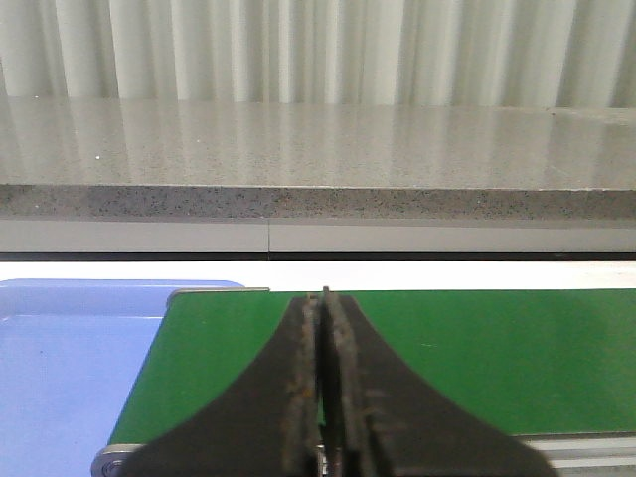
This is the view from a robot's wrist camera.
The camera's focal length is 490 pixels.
nearest to cam (point (35, 446)|point (251, 26)): point (35, 446)
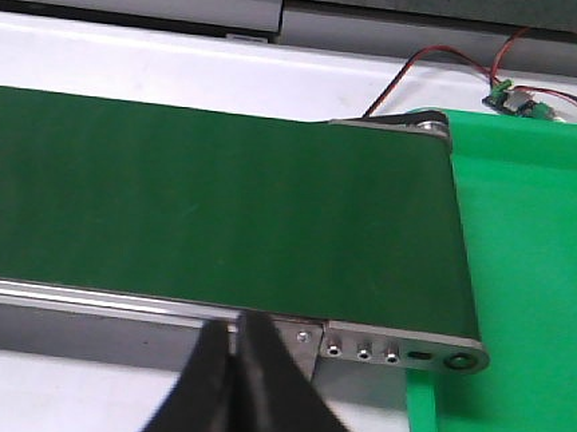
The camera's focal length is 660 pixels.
nearest to cam (point (305, 384)|point (541, 161)): point (305, 384)
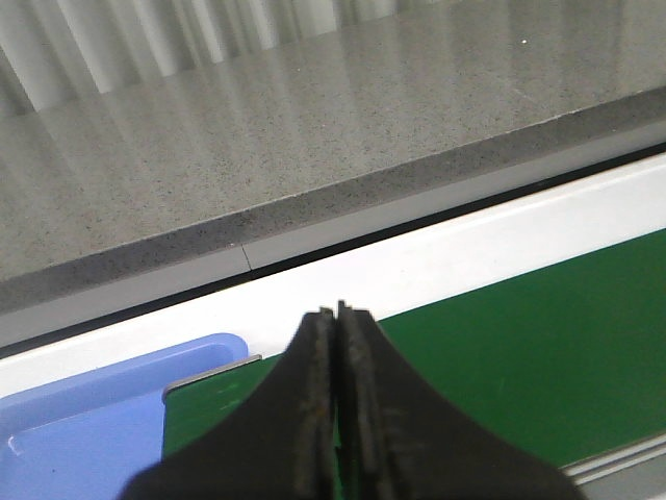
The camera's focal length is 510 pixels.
nearest to cam (point (81, 443)|point (558, 357)): point (558, 357)
